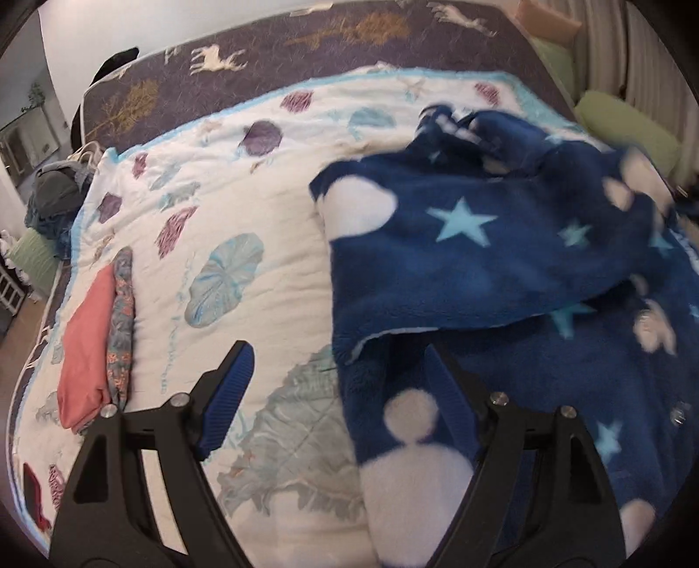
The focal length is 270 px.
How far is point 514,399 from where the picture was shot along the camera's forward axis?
0.322ft

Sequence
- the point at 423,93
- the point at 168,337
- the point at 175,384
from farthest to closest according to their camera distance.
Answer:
the point at 423,93, the point at 168,337, the point at 175,384

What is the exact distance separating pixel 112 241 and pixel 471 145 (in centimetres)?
77.7

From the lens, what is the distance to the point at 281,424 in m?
0.135

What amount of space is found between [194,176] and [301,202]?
0.408 m

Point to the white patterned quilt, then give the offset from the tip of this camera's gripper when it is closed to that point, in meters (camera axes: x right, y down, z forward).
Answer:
[244, 209], offset (-0.119, -0.119, 0.181)

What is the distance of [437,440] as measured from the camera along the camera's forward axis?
0.095 meters

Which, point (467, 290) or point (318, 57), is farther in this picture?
point (318, 57)

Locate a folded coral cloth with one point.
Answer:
[84, 349]

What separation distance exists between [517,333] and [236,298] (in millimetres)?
209

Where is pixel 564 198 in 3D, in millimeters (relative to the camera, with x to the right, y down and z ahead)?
(177, -62, 148)

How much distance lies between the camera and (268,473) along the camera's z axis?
0.385 feet

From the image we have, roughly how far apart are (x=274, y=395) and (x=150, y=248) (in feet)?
1.297

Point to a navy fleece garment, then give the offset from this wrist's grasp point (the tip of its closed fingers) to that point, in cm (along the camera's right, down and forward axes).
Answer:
[502,271], offset (9.4, -3.8, 0.4)

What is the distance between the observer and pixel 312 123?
529 mm

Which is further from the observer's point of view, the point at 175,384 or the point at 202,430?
the point at 175,384

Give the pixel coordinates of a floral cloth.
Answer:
(122, 323)

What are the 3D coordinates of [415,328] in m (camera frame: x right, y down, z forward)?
(0.037, 0.025, 0.127)

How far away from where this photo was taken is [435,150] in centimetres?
23.4

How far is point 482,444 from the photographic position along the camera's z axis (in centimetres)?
5.6

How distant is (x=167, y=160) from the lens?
1.965 ft
